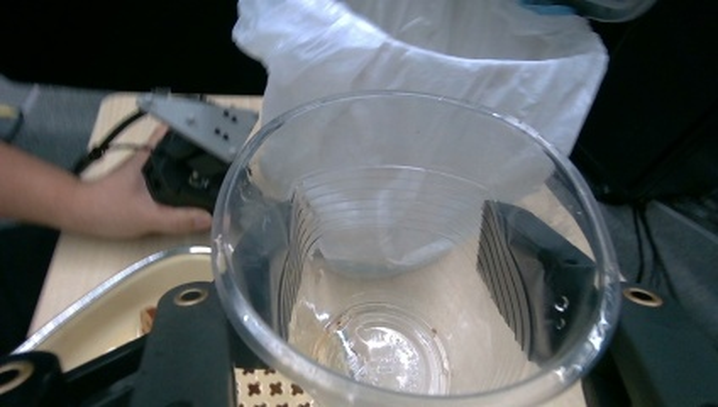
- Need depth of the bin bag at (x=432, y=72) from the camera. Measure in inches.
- 7.5 inches or so.
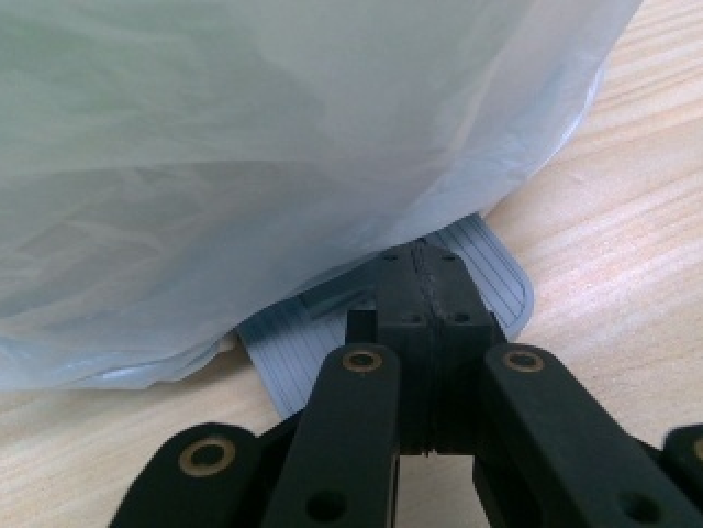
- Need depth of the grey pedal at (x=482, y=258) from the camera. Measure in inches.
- 4.9 inches or so.
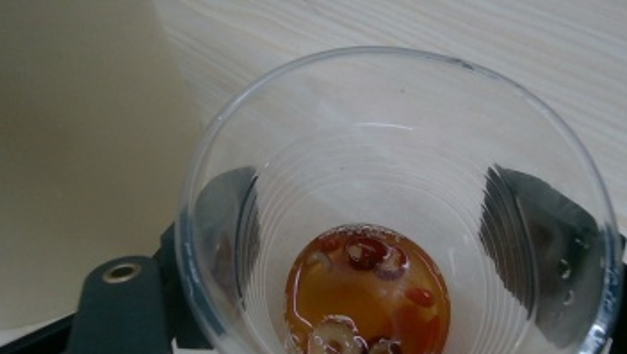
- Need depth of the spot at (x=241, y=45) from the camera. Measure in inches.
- 9.0 inches or so.
